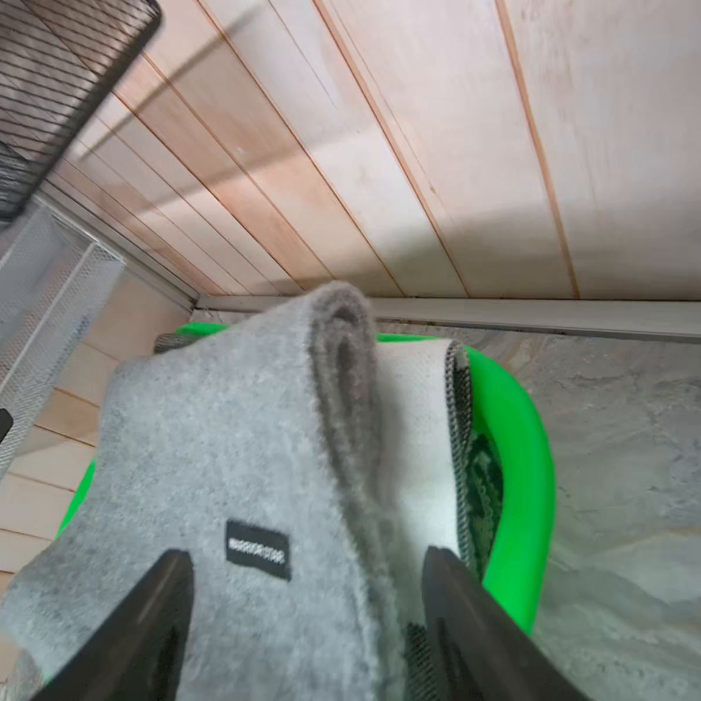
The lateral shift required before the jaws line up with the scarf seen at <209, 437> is 5.9 cm left.
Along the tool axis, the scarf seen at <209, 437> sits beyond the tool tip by 11.1 cm.
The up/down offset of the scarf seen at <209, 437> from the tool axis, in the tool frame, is 5.1 cm down.
